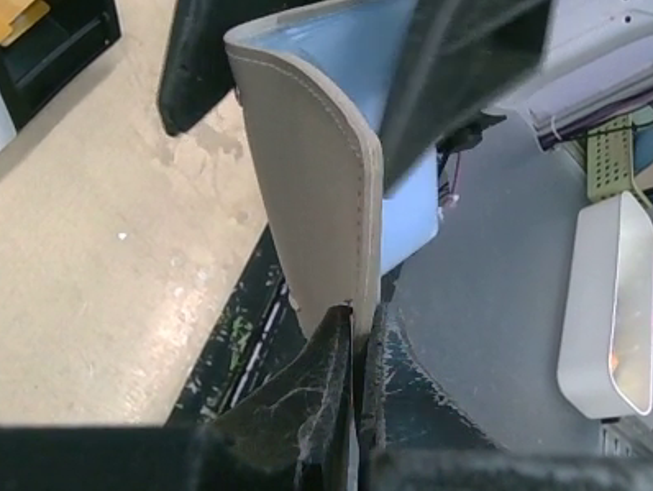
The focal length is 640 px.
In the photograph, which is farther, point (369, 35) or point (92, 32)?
point (92, 32)

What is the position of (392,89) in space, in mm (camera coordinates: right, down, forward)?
(15, -35, 143)

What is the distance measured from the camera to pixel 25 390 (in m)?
0.425

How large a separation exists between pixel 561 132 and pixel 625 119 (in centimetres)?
14.2

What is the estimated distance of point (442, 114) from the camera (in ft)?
0.515

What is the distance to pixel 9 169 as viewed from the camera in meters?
0.455

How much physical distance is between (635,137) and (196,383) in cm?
94.2

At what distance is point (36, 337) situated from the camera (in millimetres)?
437

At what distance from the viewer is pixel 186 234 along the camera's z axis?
52.7 centimetres

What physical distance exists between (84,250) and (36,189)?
52 millimetres

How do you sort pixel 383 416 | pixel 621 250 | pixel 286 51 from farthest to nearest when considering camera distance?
pixel 621 250 > pixel 286 51 > pixel 383 416

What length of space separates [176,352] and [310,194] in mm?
372

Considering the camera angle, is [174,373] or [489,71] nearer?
[489,71]

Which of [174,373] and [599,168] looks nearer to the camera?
[174,373]

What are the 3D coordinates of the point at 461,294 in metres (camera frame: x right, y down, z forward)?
(0.156, 0.056, 0.722)

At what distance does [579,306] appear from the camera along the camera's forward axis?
82.9 centimetres

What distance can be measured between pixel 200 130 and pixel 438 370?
1.099ft

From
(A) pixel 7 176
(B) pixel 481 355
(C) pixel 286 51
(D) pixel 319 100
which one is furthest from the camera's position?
(B) pixel 481 355

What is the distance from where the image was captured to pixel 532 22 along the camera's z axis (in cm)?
17.4

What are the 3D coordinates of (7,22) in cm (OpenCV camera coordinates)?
(-21.5, -15.2, 45.1)

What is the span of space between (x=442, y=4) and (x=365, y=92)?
0.032 m

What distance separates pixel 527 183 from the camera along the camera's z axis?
2.939 feet

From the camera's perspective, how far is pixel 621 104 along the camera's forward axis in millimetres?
872
